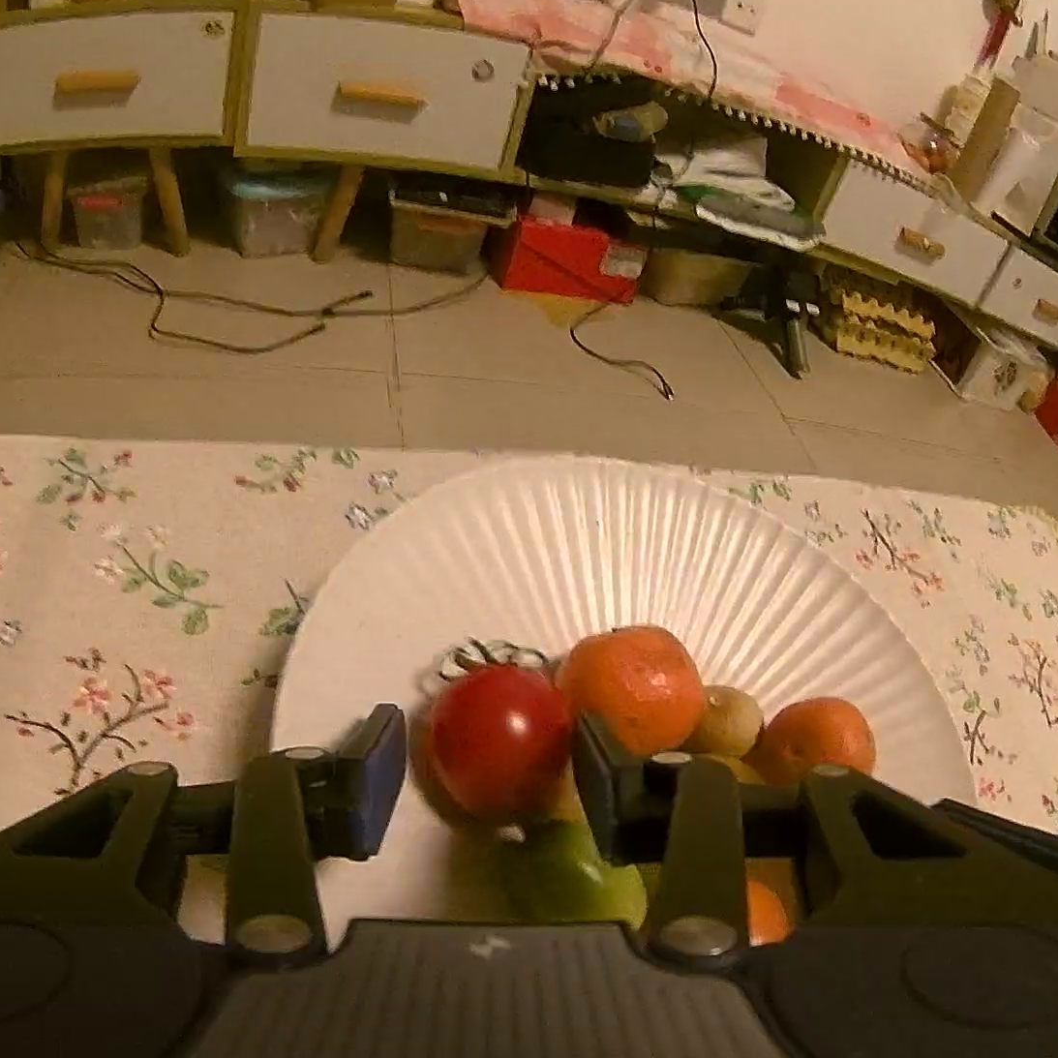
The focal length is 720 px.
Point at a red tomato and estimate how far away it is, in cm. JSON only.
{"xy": [501, 724], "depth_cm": 15.6}
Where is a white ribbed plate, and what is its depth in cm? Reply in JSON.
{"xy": [545, 554], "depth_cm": 22.3}
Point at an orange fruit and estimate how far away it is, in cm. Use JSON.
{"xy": [631, 676], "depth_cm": 18.4}
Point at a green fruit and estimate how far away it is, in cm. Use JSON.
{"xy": [556, 872], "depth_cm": 15.0}
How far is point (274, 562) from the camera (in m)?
0.229
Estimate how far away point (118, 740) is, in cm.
17.8
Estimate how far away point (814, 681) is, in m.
0.224
